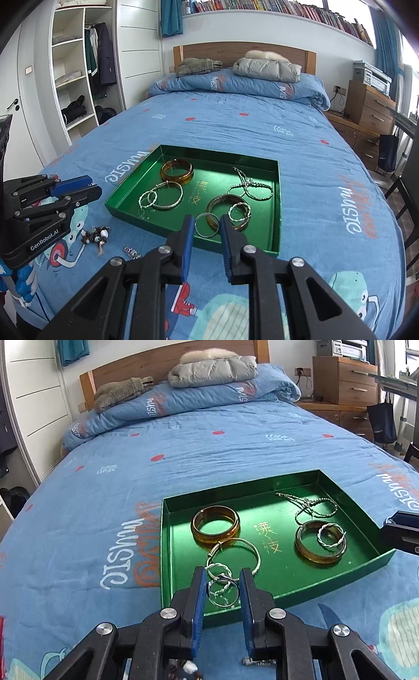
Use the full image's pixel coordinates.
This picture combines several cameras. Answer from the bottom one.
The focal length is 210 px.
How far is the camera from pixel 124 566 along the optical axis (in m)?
0.290

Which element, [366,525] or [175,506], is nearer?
[366,525]

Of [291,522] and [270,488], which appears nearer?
[291,522]

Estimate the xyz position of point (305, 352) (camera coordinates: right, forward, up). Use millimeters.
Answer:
(825, 1347, 1424)

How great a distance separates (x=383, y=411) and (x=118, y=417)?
74.64 inches

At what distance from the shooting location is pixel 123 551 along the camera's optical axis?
316 millimetres

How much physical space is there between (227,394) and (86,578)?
1.186m

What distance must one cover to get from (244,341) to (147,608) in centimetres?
182.7

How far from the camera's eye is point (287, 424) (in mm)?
760

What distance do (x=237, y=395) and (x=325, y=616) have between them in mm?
1236

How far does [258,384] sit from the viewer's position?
1.106 m

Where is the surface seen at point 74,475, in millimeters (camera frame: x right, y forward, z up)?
(-516, 676, 135)

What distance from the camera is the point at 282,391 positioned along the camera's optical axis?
1.153 metres

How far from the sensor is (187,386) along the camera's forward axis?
3.580ft

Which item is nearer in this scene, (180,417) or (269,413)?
(269,413)

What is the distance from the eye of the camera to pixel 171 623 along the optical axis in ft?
0.227

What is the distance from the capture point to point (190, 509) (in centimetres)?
36.5
